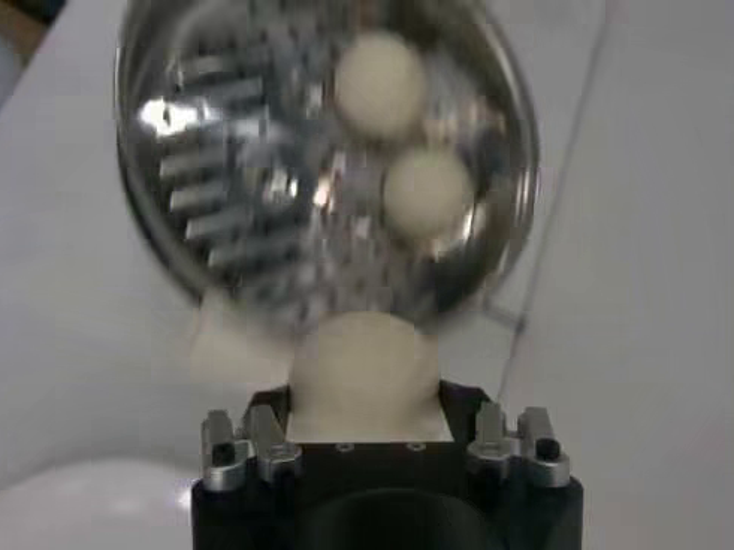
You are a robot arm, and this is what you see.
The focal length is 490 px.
Question: How far off is pixel [265, 120] from whoever took this picture? (Unit: cm) Roughly is fine. Reply in plain English.
Answer: 37 centimeters, roughly.

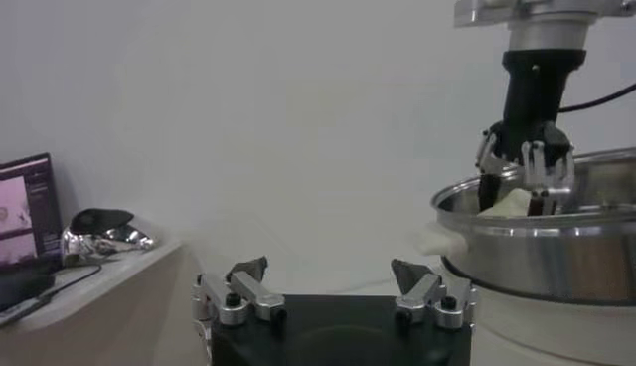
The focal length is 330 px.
Question: How far off is pixel [105, 19] from whoever took this picture? (Unit: cm) Roughly is fine. Reply in plain English.
Answer: 69 centimeters, roughly.

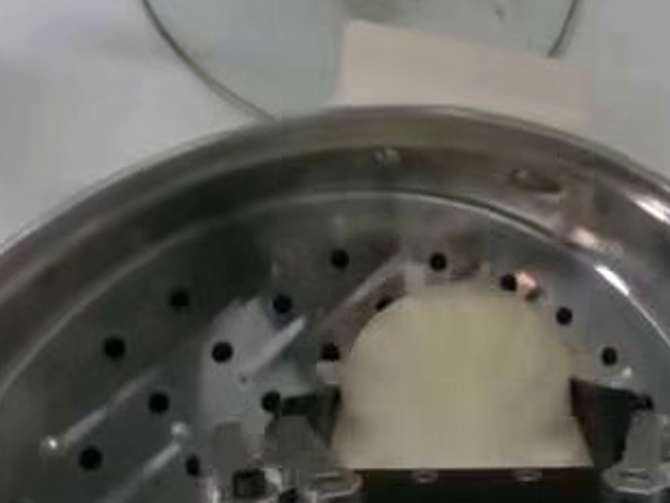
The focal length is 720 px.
Question: How far off is pixel [246, 319] from whoever took this picture? (Unit: cm) Roughly is fine. Reply in plain English.
Answer: 24 centimeters, roughly.

